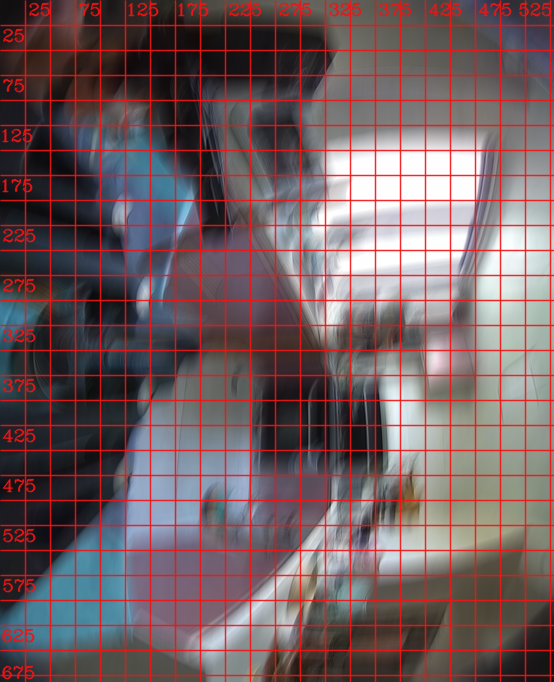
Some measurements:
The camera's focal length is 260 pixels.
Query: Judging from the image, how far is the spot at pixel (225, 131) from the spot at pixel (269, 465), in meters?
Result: 2.39
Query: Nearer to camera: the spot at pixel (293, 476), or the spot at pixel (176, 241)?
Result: spot at pixel (176, 241)
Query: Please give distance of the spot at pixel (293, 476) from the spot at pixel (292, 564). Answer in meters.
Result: 1.38
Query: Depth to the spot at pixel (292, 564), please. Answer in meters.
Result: 0.74
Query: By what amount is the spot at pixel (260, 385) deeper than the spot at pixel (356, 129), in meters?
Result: 1.68
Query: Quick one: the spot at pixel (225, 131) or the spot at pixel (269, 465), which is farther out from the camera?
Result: spot at pixel (269, 465)
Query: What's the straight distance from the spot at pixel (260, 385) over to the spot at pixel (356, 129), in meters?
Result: 2.28
